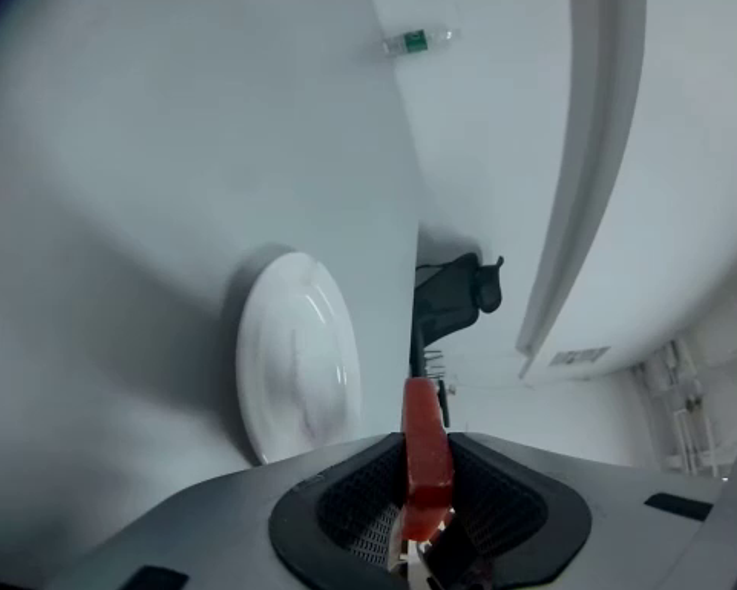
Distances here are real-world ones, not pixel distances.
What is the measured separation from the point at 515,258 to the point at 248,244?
127.2cm

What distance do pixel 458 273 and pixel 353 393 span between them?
0.887 metres

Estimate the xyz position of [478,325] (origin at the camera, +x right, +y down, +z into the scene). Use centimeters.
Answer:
(84.9, 23.0, 164.5)

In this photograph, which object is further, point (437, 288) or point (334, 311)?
point (437, 288)

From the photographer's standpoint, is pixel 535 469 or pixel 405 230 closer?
pixel 535 469

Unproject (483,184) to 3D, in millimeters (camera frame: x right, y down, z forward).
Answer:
(440, -458, 822)

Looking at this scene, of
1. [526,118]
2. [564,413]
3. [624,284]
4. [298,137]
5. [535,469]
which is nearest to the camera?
[535,469]

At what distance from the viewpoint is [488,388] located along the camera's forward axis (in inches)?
91.48

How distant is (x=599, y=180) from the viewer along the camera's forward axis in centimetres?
58.0

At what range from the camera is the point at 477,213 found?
0.937 metres

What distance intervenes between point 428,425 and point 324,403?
10.8 cm

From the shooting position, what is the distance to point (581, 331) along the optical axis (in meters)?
1.234

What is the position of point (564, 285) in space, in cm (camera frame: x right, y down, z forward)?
(109.6, -8.2, 102.7)

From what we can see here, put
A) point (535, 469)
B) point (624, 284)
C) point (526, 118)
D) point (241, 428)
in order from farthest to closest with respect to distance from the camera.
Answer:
point (624, 284) → point (526, 118) → point (241, 428) → point (535, 469)

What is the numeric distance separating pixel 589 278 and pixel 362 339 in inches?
50.09

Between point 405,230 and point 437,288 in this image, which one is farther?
point 437,288

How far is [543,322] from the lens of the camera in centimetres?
140.5

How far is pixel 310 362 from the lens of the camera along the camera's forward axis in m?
0.172

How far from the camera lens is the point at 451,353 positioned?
2076 millimetres

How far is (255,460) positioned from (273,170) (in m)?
0.191

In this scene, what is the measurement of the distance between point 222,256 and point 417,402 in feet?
0.423

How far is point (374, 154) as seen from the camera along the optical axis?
37.3cm

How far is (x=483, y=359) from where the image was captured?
2.104 m
